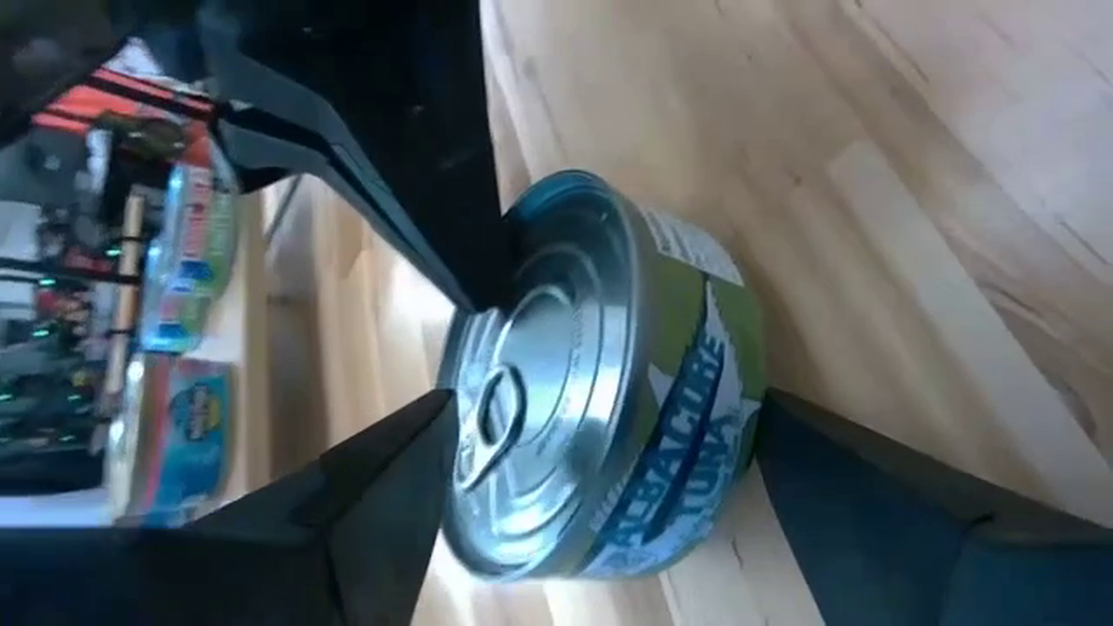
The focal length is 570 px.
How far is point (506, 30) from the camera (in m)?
0.213
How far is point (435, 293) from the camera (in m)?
0.234
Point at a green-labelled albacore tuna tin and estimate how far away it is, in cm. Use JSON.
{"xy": [604, 374], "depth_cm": 9.3}
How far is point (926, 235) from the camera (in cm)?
9.7
